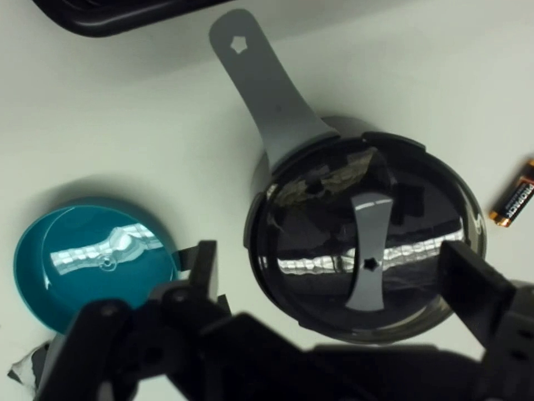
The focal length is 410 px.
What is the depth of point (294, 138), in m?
0.196
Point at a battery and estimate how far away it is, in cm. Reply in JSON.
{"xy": [522, 192], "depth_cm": 28.0}
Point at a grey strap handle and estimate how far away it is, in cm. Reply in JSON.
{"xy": [372, 239], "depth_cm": 18.9}
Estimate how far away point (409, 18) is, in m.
0.247
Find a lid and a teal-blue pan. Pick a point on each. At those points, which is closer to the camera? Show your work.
Lid: at (317, 289), depth ≈ 20.0 cm
Teal-blue pan: at (99, 278), depth ≈ 31.2 cm
Compare the depths: 20.0 < 31.2
Answer: lid
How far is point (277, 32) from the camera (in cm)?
25.0
